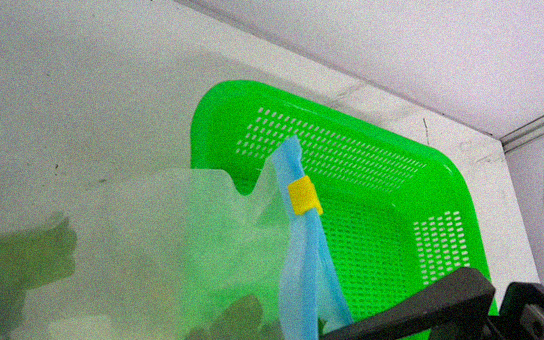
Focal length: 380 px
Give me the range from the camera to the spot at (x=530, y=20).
531 mm
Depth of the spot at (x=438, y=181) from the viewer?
501 mm
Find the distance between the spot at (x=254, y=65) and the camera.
506 mm
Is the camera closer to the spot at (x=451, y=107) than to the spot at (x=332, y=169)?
no
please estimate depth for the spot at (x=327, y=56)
589 mm
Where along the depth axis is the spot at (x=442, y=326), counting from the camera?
139 mm
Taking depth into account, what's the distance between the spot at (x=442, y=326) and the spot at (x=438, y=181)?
400 mm
